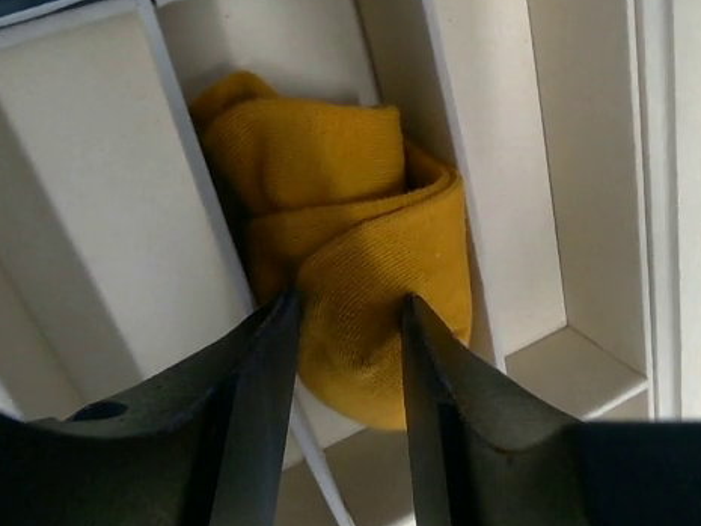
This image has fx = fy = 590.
Between point 397,478 and point 56,287, which is nearer the lens? Use a full sentence. Answer: In this photo, of point 56,287 and point 397,478, the one closer to the camera is point 56,287.
How far away from the viewer does point 633,58 sit? Use a full sentence. Answer: The camera's distance to point 633,58 comes out to 15.8 centimetres.
How much more distant than point 134,85 is point 683,299? Use a full sentence. Answer: With point 134,85 set to zero depth, point 683,299 sits at 3.8 centimetres.
In this photo, does point 50,395 lie less than 30 centimetres from the point the shot was taken from? Answer: Yes
What distance separates point 83,101 from the camera? Use a full sentence. Answer: In camera coordinates, point 83,101 has a depth of 15.3 centimetres.
